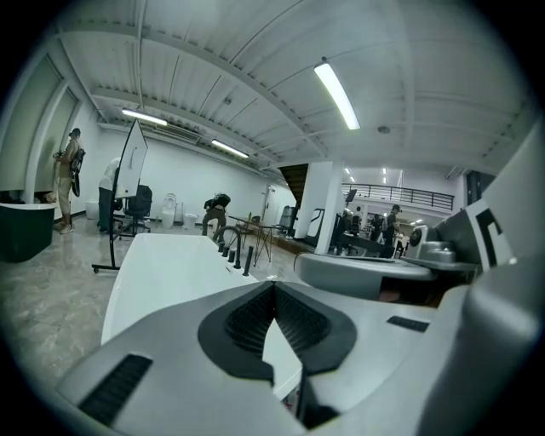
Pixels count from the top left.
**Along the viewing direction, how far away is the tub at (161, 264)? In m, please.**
0.676 metres.

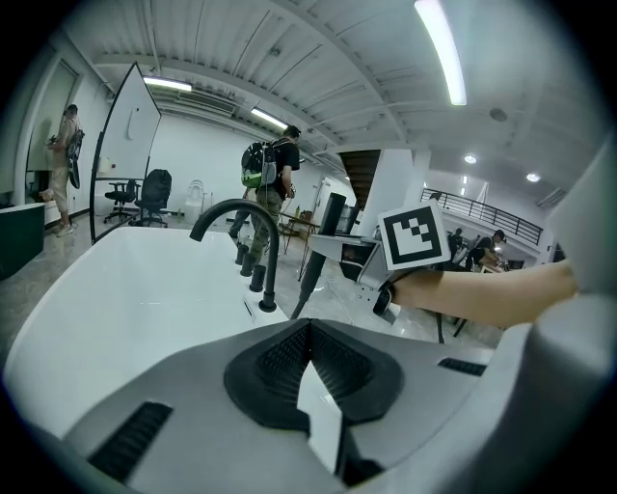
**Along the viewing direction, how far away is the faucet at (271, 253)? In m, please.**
0.388 metres.

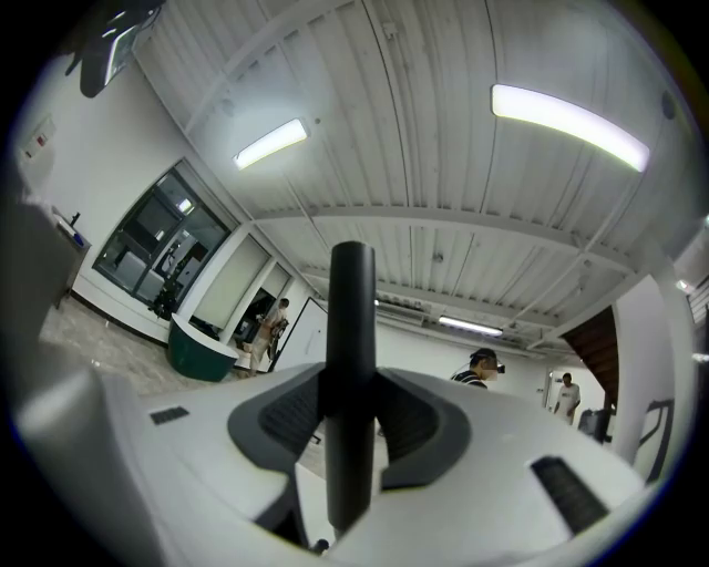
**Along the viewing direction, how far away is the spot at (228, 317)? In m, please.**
3.103 metres.

